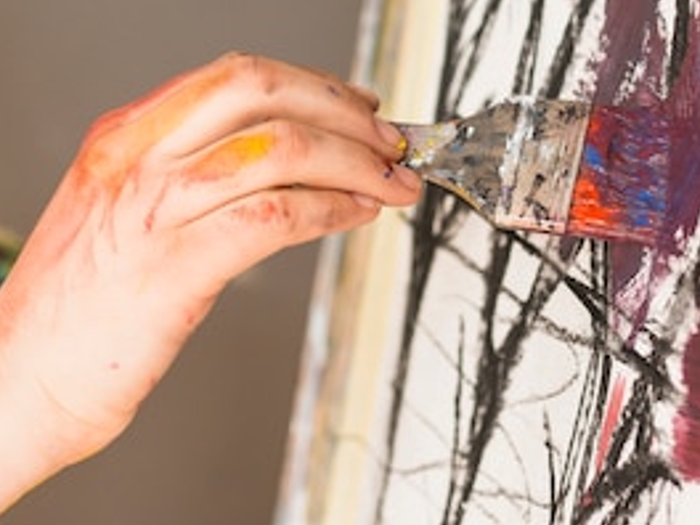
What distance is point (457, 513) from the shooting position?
743mm

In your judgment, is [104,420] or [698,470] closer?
[698,470]

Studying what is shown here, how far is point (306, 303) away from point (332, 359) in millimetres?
812

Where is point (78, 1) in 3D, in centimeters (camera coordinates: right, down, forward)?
(-31, -29, 180)

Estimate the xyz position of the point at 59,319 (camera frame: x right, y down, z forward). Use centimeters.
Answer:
(-13, 3, 75)

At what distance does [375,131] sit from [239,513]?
1234mm

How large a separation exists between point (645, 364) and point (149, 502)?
4.53 feet

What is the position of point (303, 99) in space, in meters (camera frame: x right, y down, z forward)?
(-0.02, -0.07, 0.65)

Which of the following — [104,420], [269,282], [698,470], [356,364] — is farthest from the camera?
[269,282]

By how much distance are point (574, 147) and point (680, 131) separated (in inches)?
1.9

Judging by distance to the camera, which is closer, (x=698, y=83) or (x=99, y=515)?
(x=698, y=83)

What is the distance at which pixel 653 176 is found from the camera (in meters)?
0.57

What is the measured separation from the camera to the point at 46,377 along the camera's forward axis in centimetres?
76

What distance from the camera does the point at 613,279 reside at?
0.60 metres

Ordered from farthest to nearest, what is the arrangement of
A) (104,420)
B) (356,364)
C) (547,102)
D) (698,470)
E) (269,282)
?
(269,282), (356,364), (104,420), (547,102), (698,470)

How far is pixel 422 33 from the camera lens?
0.88m

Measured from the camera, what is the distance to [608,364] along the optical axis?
1.97ft

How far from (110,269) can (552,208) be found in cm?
22

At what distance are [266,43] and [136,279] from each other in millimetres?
1016

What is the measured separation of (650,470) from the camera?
55 centimetres

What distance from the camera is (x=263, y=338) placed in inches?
70.5

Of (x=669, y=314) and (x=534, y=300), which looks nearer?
(x=669, y=314)

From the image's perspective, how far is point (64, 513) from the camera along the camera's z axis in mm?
1914
